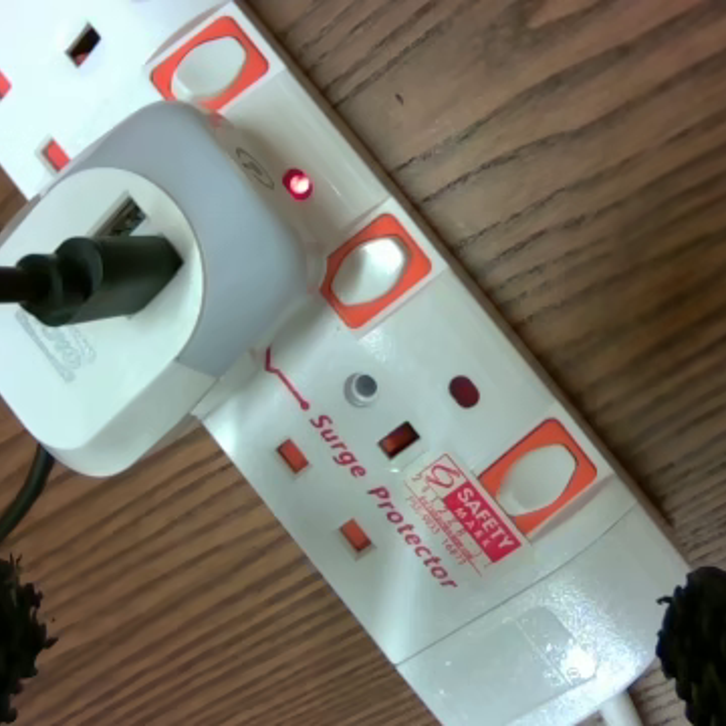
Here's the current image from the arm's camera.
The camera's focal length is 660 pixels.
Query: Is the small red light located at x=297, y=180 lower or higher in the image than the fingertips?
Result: In the image, the small red light located at x=297, y=180 appears higher than the fingertips.
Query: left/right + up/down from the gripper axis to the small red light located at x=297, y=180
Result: Go 1.4 centimetres left and 4.9 centimetres up.
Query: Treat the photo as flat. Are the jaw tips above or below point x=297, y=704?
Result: In the photo, the jaw tips are above point x=297, y=704.
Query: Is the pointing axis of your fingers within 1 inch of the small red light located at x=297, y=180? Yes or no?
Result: no
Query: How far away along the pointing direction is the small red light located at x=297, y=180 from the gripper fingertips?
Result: Looks like 6.5 centimetres.
